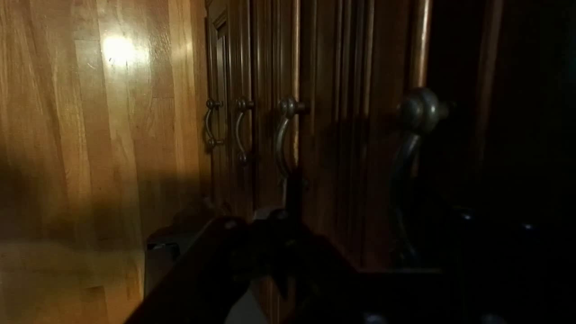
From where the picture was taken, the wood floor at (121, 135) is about 0.811 m away.
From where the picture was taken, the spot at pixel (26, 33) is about 0.703 m away.
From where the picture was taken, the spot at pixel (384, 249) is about 0.211 m away.
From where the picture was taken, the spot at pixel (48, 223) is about 0.783 m away.
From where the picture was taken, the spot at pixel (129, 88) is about 0.801 m away.
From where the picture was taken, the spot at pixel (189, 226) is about 0.896 m away.
